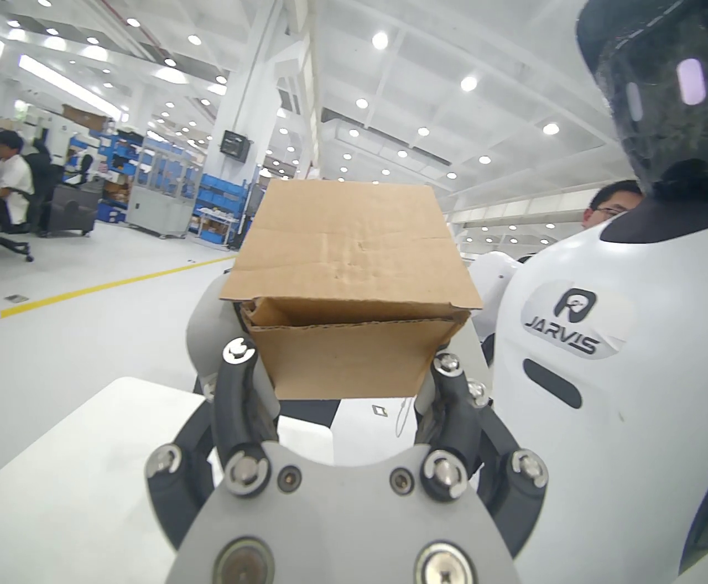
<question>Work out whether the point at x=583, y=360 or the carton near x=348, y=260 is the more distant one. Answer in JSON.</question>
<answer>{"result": "point at x=583, y=360"}</answer>
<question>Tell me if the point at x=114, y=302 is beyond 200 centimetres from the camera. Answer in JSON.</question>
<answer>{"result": true}</answer>
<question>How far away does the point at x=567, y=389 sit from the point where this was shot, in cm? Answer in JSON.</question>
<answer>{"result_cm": 22.4}</answer>
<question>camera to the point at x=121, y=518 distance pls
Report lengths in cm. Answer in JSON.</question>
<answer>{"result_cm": 38.5}</answer>
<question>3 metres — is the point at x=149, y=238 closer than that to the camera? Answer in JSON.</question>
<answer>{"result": false}</answer>
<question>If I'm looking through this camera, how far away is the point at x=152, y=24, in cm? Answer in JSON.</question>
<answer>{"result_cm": 496.7}</answer>
